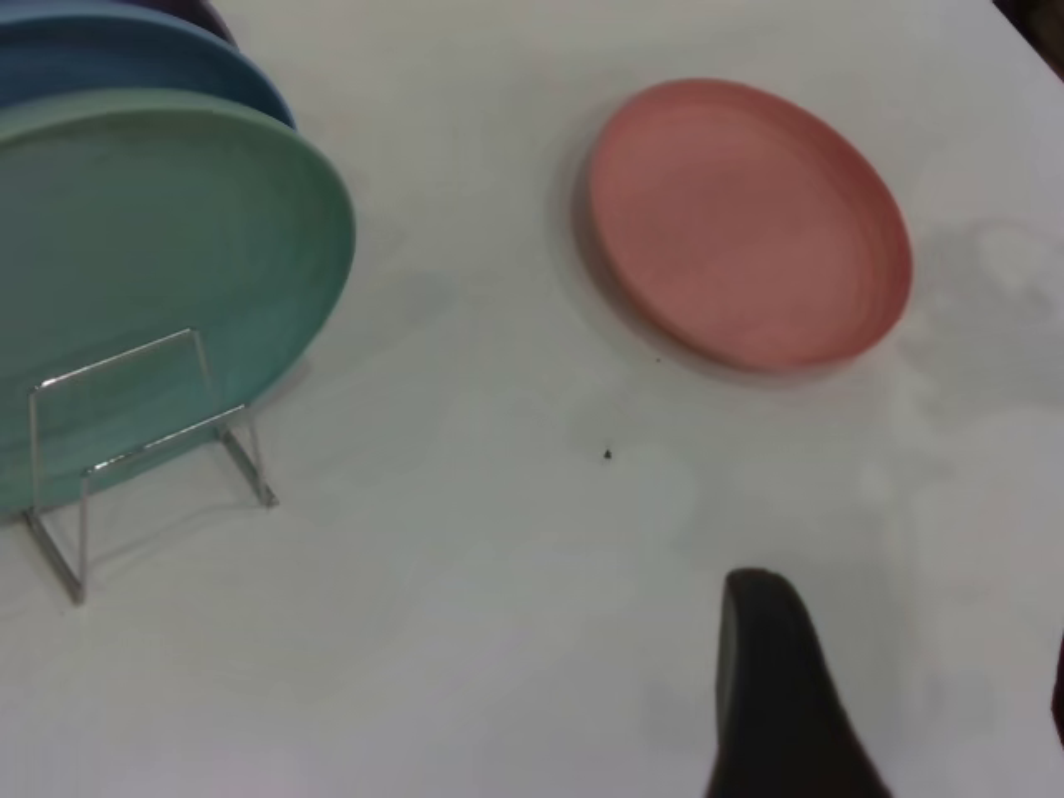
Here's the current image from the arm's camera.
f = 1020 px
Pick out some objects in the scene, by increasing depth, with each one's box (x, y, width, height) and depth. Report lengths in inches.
blue plate: [0, 0, 294, 126], 11.9 in
green plate: [0, 90, 354, 422], 13.1 in
pink plate: [590, 80, 323, 292], 23.9 in

